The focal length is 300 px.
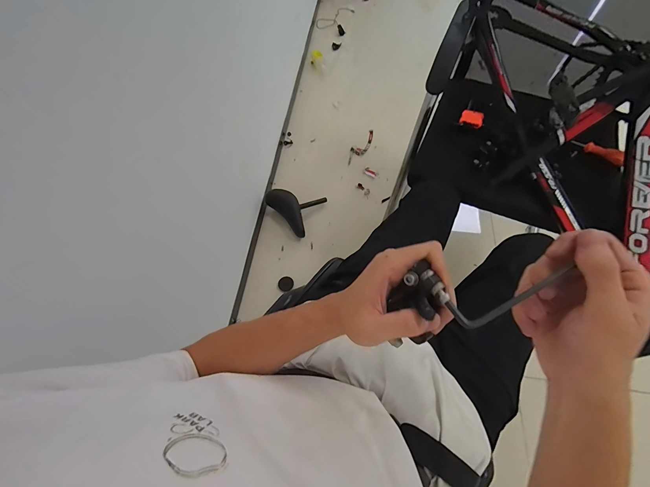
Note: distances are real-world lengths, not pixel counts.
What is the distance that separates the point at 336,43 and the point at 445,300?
6.198 feet

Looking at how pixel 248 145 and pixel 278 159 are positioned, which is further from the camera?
pixel 278 159

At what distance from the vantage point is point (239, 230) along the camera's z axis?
0.994 m

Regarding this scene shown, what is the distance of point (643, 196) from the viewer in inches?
22.39

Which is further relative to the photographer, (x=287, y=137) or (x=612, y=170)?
(x=287, y=137)

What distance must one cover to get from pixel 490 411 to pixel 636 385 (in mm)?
867

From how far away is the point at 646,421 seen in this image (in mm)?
883

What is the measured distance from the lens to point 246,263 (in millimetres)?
1053

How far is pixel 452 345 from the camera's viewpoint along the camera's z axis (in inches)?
18.40

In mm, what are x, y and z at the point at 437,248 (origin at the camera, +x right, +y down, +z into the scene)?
(93, 4, 242)

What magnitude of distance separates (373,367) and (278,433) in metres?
0.146

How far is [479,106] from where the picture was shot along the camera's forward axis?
2.616 ft

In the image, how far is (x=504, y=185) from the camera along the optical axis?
27.43 inches

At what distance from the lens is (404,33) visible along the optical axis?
1933 mm

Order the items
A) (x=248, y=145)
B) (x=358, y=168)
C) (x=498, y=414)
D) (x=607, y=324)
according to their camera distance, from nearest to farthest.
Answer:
(x=607, y=324), (x=498, y=414), (x=248, y=145), (x=358, y=168)

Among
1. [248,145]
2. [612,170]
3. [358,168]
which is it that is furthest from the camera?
[358,168]

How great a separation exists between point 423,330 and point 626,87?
711 millimetres

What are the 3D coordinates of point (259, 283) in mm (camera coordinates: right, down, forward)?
(-243, 147, 1090)

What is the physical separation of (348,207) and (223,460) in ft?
3.474

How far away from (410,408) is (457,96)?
2.762ft

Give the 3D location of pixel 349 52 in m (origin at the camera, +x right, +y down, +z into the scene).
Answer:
(0.178, -1.385, 2.142)

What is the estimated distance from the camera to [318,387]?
323 millimetres

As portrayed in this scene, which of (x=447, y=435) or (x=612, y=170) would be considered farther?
(x=612, y=170)
